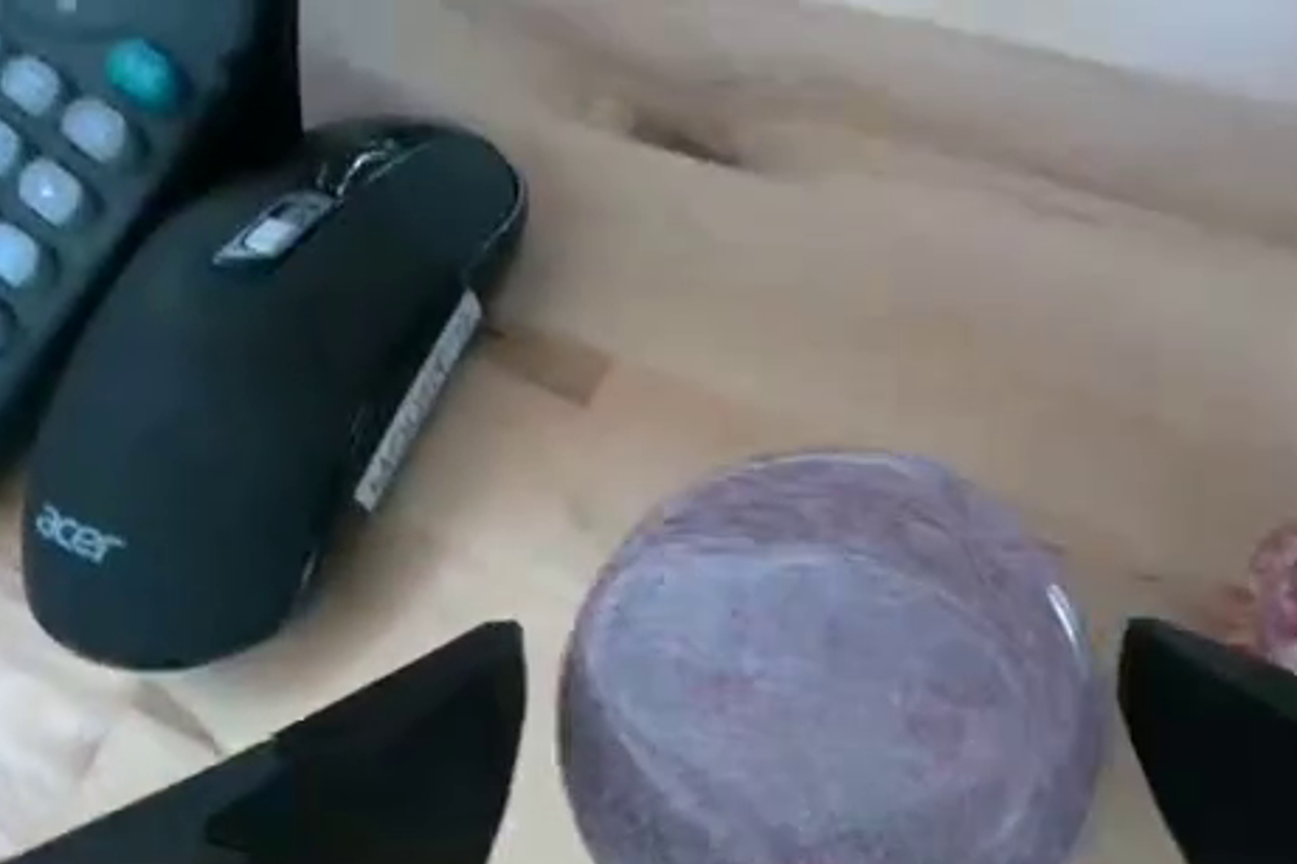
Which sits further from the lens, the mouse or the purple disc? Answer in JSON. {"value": "mouse"}
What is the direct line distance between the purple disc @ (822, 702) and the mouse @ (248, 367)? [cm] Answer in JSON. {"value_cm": 11.5}
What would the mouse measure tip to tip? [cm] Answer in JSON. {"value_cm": 11.2}
